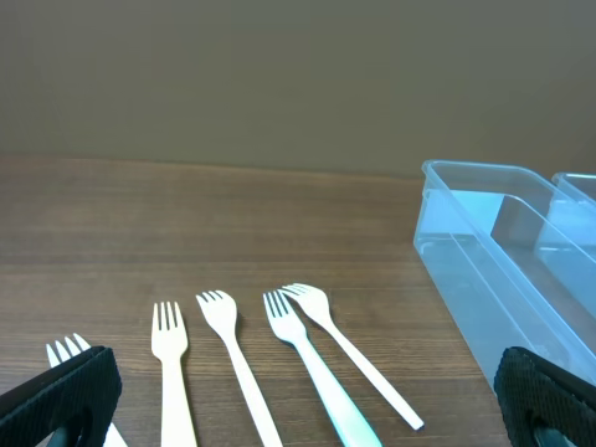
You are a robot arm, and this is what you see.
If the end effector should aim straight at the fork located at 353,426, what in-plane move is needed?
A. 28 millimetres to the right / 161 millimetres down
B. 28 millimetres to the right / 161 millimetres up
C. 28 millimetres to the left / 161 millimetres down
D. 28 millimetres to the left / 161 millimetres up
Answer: A
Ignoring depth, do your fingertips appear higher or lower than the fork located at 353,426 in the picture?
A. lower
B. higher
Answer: B
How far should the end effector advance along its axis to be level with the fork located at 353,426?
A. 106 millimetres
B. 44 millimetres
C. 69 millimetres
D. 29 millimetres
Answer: A
